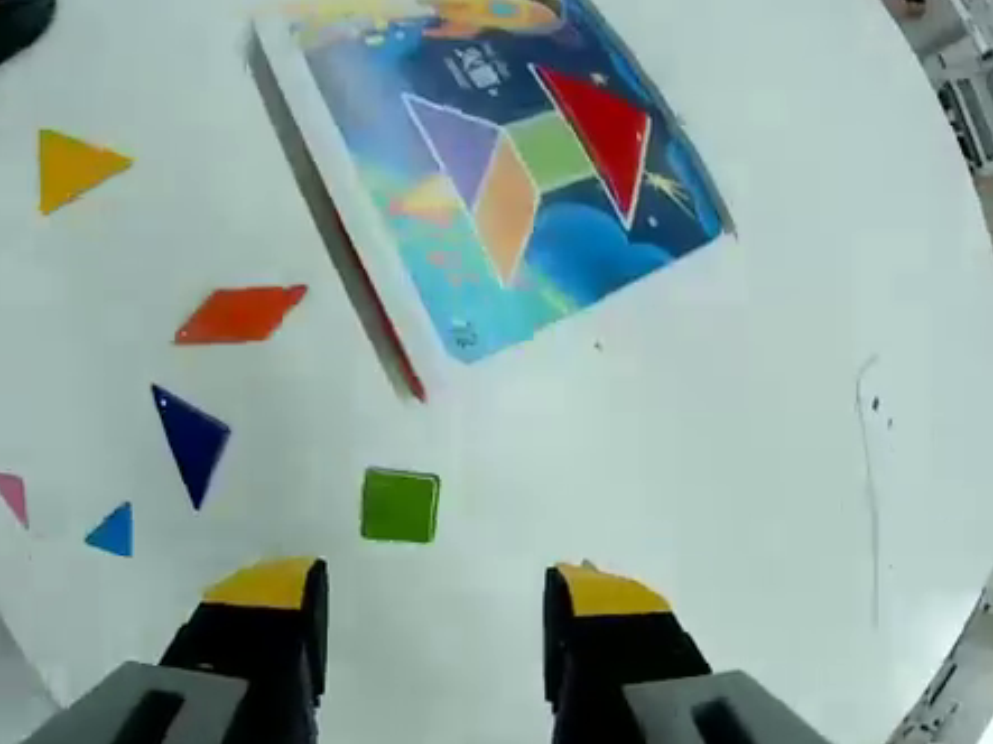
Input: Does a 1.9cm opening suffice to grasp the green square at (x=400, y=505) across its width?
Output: No
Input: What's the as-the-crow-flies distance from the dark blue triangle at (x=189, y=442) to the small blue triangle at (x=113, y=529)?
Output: approx 6.6cm
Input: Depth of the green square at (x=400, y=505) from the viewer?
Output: Roughly 19.3cm from the viewpoint.
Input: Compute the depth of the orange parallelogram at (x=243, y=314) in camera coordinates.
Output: 18.9cm.
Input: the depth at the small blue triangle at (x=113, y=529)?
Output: It's roughly 17.5cm from the lens.
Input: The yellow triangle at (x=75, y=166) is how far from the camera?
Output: Maybe 18.1cm.
